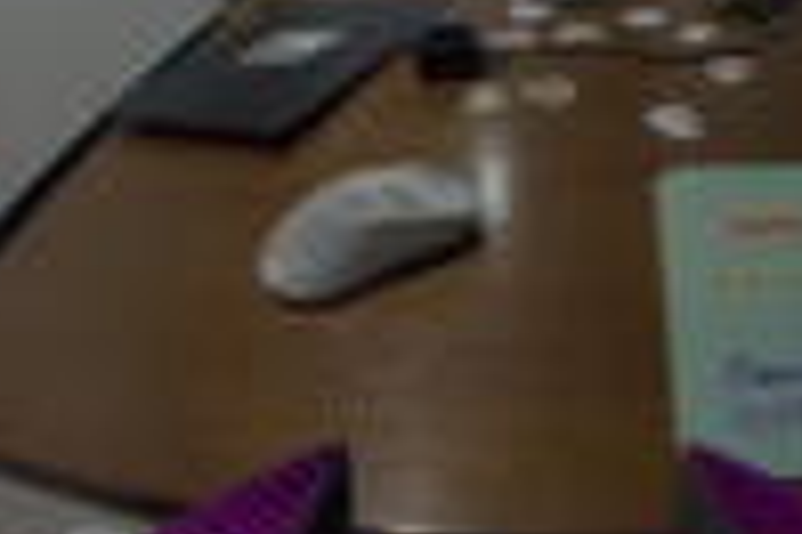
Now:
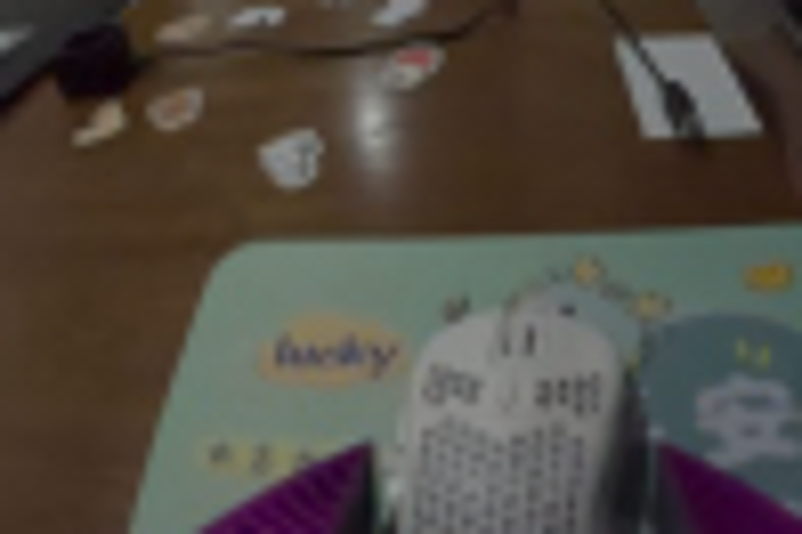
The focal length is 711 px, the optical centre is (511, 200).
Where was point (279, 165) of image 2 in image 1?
[667, 125]
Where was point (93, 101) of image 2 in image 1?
[457, 84]
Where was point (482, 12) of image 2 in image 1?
[761, 35]
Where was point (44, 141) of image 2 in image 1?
[411, 112]
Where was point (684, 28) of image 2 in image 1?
out of view
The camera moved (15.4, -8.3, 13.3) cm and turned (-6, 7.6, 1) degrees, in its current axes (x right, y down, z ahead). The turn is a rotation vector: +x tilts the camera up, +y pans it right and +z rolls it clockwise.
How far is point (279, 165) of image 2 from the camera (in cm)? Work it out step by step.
Same point in image 1: (667, 125)
Lens distortion: too large to triangulate
Depth: about 33.3 cm
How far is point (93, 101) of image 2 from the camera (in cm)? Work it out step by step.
Same point in image 1: (457, 84)
Lens distortion: too large to triangulate
Depth: about 39.6 cm
